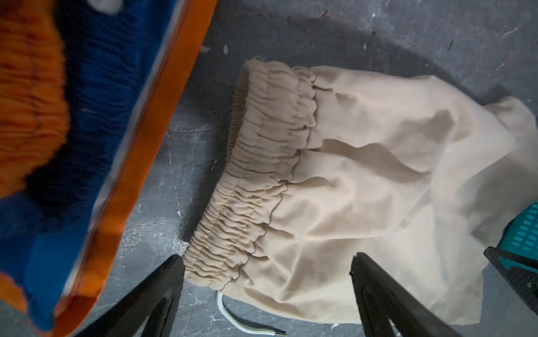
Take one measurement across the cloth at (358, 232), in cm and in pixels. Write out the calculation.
True size ≈ 23.2 cm
Edge pixels: (335, 322), (400, 77)
Size in pixels = √((400 - 335)² + (322 - 77)²) = 253 px
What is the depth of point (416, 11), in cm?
17.9
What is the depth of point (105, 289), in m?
0.138
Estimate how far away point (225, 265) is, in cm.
13.1
